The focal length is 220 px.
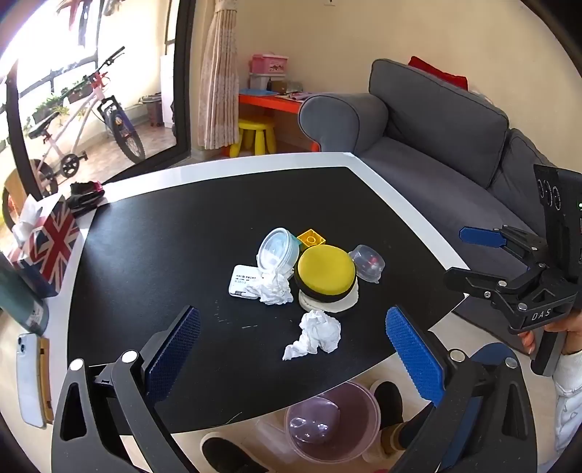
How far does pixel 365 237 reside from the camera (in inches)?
15.17

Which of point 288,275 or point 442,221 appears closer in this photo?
point 288,275

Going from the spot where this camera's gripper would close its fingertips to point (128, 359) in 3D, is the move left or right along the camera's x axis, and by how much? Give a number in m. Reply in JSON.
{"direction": "left", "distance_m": 0.061}

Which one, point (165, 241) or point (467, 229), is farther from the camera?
point (165, 241)

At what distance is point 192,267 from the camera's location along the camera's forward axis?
29.4 cm

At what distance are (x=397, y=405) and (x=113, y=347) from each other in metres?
0.706

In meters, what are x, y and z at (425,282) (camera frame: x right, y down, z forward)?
(0.222, 0.061, 0.329)

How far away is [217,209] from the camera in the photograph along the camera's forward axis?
1.266 feet

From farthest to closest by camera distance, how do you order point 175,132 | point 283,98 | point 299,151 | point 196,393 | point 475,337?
point 299,151, point 175,132, point 283,98, point 475,337, point 196,393

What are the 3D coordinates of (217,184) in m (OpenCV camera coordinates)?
(-0.162, -0.133, 0.442)

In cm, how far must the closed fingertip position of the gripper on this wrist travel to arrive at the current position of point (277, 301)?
13.4

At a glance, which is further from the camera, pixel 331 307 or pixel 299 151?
pixel 299 151

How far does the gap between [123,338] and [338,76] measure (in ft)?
5.537

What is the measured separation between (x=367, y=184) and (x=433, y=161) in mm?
673

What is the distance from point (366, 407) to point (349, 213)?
45.3cm

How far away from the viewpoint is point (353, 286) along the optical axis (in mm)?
281

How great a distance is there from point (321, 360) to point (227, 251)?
0.659ft

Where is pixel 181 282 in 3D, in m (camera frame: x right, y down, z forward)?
(-0.152, 0.049, 0.274)

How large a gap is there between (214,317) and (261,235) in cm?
15.6

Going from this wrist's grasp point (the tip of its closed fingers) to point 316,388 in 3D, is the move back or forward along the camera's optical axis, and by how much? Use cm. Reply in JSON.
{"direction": "forward", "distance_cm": 7.6}

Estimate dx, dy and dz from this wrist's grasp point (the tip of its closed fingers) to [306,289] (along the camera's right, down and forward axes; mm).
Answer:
(15, 14, 124)

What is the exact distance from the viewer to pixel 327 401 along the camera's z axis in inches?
21.28

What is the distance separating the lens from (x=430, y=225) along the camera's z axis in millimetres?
449

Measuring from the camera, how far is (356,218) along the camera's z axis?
1.375 feet

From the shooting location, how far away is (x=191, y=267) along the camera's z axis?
0.293 meters

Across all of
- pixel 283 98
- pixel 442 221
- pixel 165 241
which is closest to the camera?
pixel 165 241

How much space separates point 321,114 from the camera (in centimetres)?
64.3
